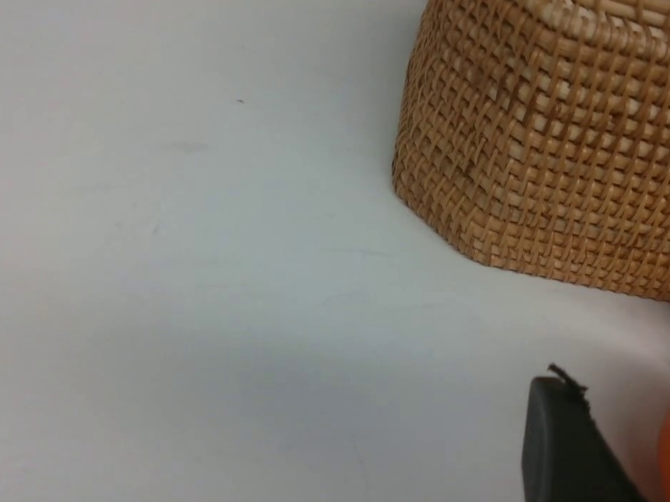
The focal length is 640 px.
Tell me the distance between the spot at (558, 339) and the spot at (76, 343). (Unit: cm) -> The vector from the spot at (558, 339) to the spot at (76, 343) has a length of 19.2 centimetres.
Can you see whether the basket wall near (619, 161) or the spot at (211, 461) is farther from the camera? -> Of the pair the basket wall near (619, 161) and the spot at (211, 461), the one farther out is the basket wall near (619, 161).
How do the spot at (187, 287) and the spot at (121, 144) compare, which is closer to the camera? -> Weighing the spot at (187, 287) against the spot at (121, 144) for camera distance, the nearer is the spot at (187, 287).
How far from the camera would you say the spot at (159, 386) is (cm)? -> The spot at (159, 386) lies at roughly 22.4 centimetres from the camera.
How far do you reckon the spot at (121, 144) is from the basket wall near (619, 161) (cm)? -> Between the spot at (121, 144) and the basket wall near (619, 161), the distance is 22.3 centimetres.
